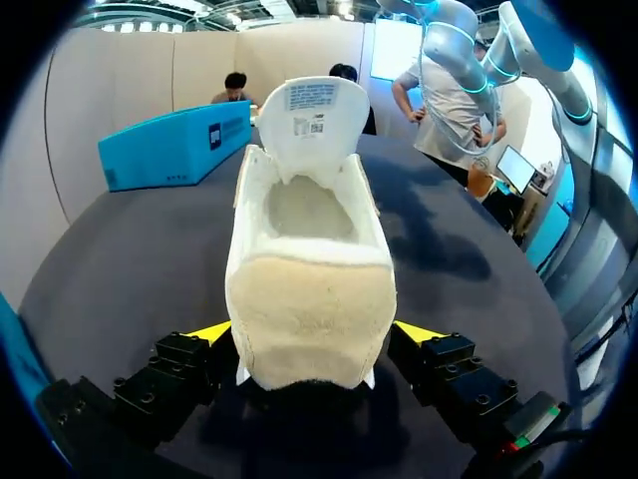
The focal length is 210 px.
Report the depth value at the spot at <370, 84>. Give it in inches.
56.6 inches

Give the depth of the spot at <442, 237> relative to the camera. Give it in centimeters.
27.4 centimeters

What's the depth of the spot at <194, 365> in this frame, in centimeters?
5.6 centimeters

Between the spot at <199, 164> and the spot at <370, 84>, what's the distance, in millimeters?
1819 millimeters

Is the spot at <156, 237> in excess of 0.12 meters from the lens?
yes

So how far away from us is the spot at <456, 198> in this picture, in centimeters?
40.3 centimeters

